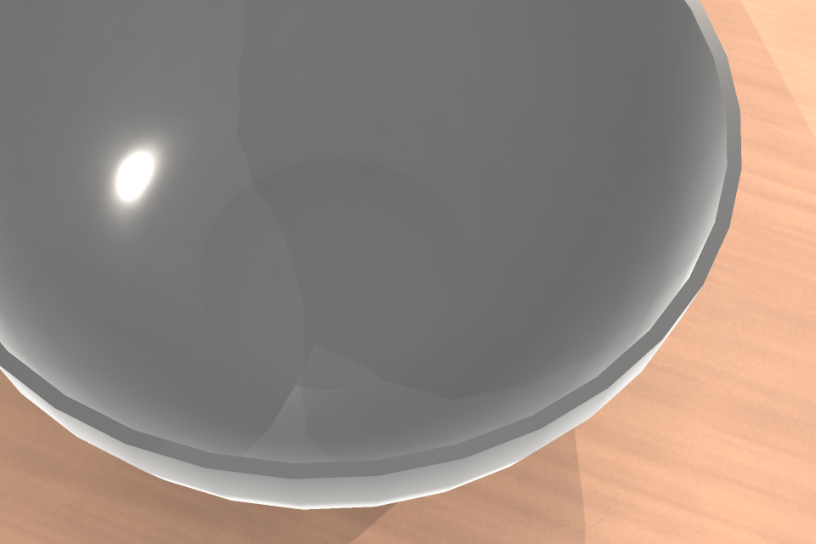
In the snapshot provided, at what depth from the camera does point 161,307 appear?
317 millimetres

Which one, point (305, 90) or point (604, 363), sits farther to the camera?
point (305, 90)

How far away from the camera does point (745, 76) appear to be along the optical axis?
371 millimetres

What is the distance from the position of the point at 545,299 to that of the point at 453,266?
0.028m

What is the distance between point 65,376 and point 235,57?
11.0cm

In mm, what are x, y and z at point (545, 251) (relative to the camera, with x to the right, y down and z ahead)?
(35, -5, 323)

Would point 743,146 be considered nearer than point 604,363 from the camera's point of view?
No

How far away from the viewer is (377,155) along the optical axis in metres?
0.347

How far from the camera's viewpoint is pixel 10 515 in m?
0.295

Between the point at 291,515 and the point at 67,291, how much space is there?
75 millimetres

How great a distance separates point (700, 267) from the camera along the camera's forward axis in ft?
0.815

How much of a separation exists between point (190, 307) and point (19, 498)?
6.1 centimetres

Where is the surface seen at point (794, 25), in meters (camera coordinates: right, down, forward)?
(0.116, -0.074, 0.382)

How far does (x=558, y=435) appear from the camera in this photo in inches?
9.59

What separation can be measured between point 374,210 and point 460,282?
32mm

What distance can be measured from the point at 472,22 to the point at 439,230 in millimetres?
57

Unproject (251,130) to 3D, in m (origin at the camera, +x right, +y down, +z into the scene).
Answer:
(-0.043, -0.039, 0.347)

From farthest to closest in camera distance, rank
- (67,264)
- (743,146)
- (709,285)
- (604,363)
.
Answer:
(743,146) > (709,285) > (67,264) > (604,363)

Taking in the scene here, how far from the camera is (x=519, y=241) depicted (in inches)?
12.97

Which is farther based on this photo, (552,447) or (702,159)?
(552,447)

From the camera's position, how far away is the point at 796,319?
0.328 m

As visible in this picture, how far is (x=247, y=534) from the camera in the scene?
0.294 m

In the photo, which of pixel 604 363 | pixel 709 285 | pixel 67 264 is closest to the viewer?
pixel 604 363
